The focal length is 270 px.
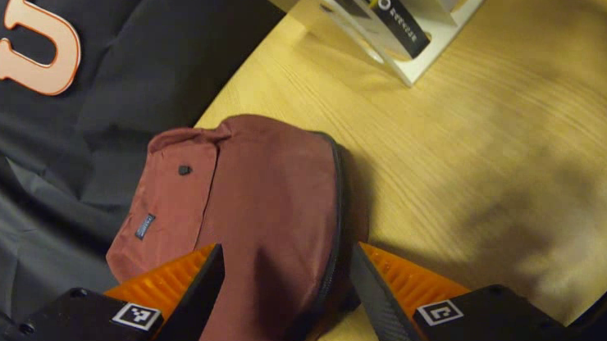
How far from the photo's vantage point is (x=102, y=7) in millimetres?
344

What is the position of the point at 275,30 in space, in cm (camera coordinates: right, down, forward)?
(-6.6, -40.6, 58.2)

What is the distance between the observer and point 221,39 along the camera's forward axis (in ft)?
1.83

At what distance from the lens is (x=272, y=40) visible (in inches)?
21.83

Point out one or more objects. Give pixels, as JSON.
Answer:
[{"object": "shut schoolbag", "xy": [247, 227]}]

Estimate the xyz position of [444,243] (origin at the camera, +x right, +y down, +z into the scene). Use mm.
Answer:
(95, 57, 152)

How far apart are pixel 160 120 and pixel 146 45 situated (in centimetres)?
25.2

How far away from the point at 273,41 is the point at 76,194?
2.549 ft

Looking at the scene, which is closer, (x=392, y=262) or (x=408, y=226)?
(x=392, y=262)

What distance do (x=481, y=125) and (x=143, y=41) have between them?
0.67 m

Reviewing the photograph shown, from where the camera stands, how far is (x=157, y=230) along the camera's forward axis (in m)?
0.30

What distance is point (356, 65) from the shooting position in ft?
0.98

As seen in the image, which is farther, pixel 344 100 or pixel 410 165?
pixel 344 100

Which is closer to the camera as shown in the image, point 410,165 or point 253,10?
point 410,165

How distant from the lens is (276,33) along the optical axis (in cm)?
56.7

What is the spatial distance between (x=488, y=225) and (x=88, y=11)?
77.2 cm

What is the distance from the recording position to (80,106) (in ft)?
1.65

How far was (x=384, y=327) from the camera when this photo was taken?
0.09 metres
